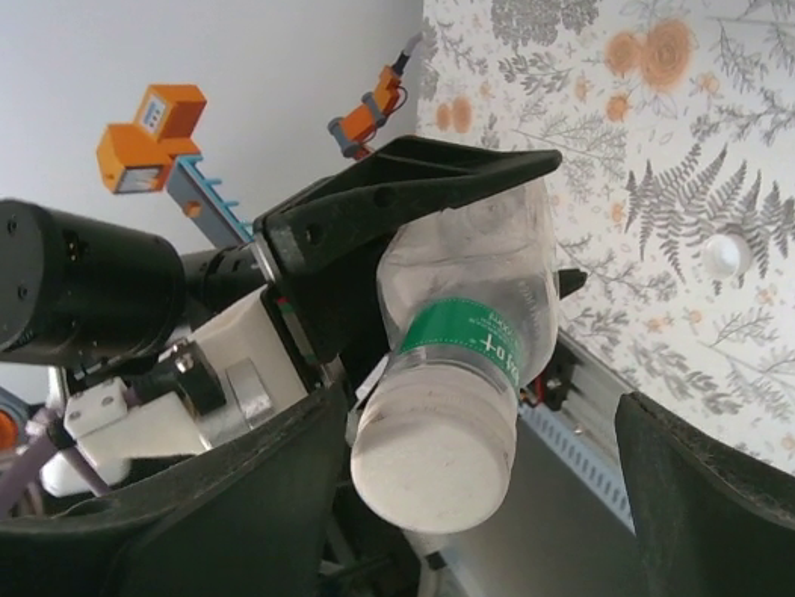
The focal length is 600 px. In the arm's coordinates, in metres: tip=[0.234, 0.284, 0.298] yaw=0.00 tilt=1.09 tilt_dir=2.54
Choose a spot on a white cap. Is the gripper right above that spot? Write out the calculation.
White cap: pixel (436, 470)
Spot straight below the gripper: (479, 400)
Error right in the image ≈ 0.006 m (as if seen from straight overhead; perspective puts the point's pixel left of the landing spot)
Error up in the image ≈ -0.012 m
Image right, in the arm's axes = (cos(yaw), sin(yaw)) = (cos(0.00), sin(0.00)) = (1.000, 0.000)
Image up, in the arm's axes = (-sin(yaw), cos(yaw)) = (0.000, 1.000)
Move = error right × image right + error up × image up = 0.006 × (1.000, 0.000) + (-0.012) × (0.000, 1.000) = (0.006, -0.012) m
Goal = tip + move = (0.234, 0.284) + (0.006, -0.012) = (0.240, 0.272) m
Length of the move = √(0.006² + (-0.012)²) = 0.013 m
Lined up (within 0.02 m)? 0.013 < 0.02, so yes
